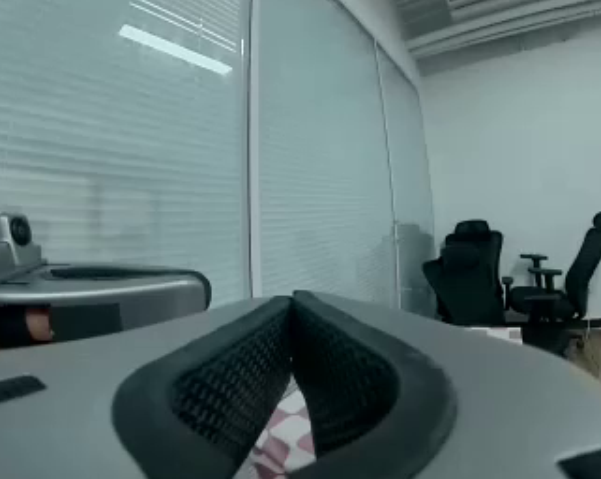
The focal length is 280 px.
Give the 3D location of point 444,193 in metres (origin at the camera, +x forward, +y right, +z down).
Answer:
(2.484, 1.367, -0.379)

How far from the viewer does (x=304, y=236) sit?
92.2 cm

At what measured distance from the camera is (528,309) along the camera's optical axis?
5.655 feet

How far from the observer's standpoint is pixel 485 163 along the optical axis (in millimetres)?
2223

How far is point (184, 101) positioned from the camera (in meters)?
0.567

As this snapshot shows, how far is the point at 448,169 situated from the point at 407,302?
4.669 ft

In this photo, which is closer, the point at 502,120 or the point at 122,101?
the point at 122,101

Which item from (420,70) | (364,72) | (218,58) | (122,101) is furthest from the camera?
(420,70)

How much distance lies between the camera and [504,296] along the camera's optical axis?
2084 mm

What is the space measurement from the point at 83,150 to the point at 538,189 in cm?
291.4

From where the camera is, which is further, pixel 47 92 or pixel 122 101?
pixel 122 101

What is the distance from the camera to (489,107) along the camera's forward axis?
209.7 cm

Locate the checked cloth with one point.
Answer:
(281, 427)

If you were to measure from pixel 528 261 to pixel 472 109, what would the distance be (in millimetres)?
1472

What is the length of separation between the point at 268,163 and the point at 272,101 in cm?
19.8

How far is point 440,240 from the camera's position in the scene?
102.28 inches

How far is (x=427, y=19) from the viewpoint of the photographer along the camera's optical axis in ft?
6.620

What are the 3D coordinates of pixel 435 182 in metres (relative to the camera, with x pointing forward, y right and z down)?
(2.518, 1.299, -0.497)
